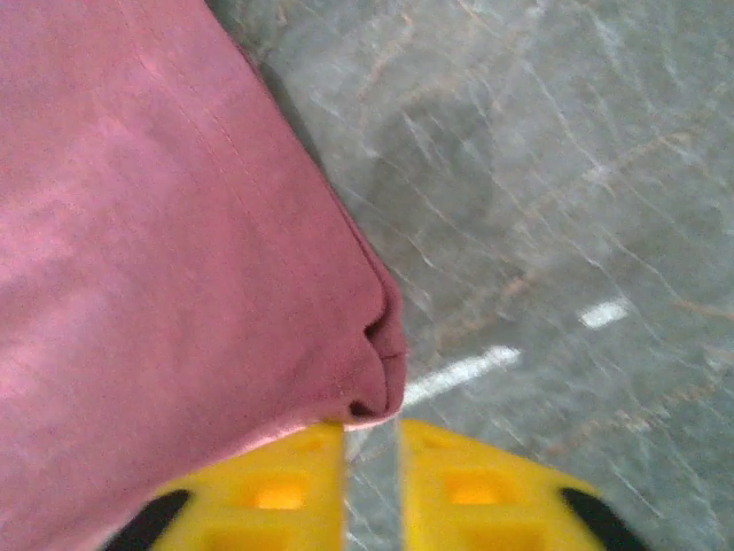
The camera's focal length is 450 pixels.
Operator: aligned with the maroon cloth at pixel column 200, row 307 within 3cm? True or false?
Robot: false
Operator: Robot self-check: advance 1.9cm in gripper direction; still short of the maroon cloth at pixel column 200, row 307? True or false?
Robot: true
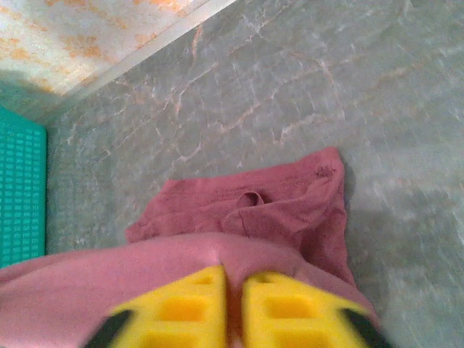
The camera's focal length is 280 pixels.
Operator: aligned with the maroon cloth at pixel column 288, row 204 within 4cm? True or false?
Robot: false
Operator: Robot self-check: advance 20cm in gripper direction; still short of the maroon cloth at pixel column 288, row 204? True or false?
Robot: false
